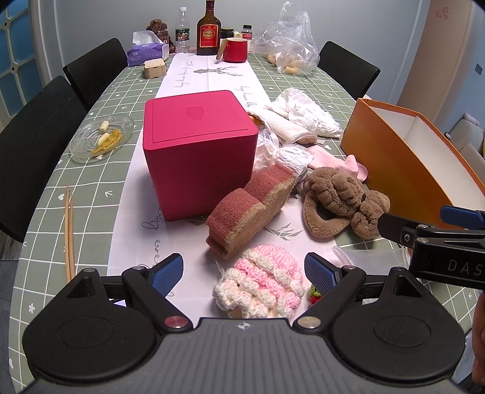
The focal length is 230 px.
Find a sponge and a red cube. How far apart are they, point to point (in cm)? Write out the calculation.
Sponge: at (251, 208), depth ≈ 21.4 cm
Red cube: at (197, 151), depth ≈ 21.5 cm
Difference in the image plane ≈ 7.7 cm
Depth difference = 21.5 - 21.4 = 0.1 cm
Total distance = sqrt(difference in the image plane^2 + depth difference^2) = sqrt(7.7^2 + 0.1^2) = 7.7 cm
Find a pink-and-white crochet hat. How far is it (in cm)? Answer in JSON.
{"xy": [259, 283], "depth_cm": 21.1}
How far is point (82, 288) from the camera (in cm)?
7.4
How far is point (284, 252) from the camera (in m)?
0.237
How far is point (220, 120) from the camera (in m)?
0.233
